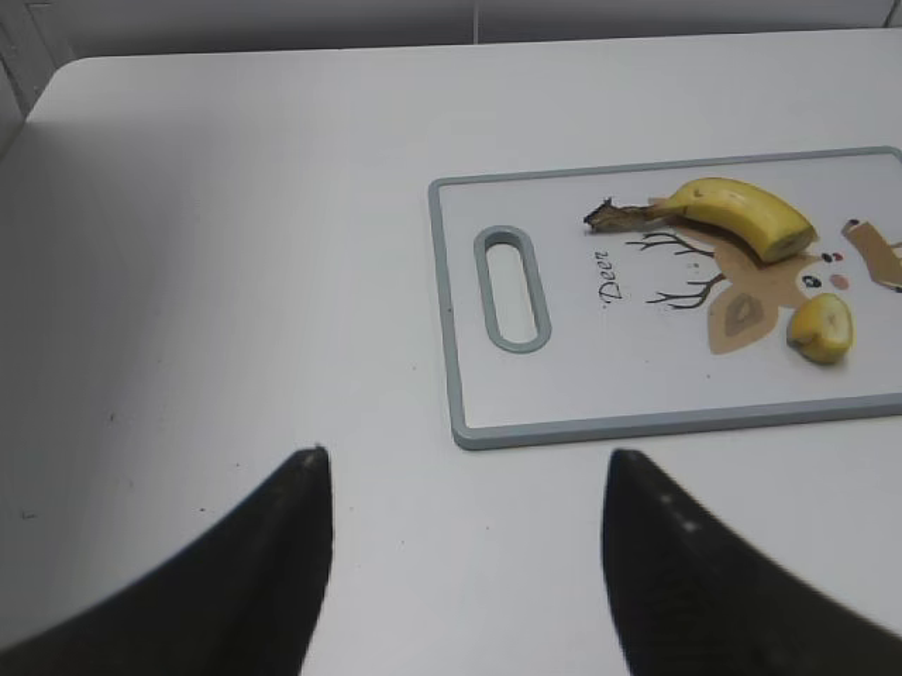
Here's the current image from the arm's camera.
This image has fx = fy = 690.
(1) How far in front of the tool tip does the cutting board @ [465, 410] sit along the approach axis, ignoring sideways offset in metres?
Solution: 0.247
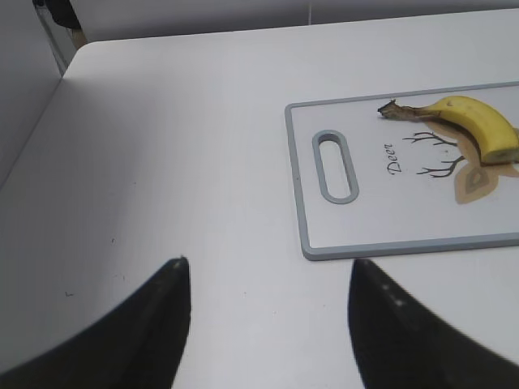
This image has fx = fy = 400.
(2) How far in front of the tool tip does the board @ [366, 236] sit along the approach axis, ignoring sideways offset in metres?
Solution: 0.242
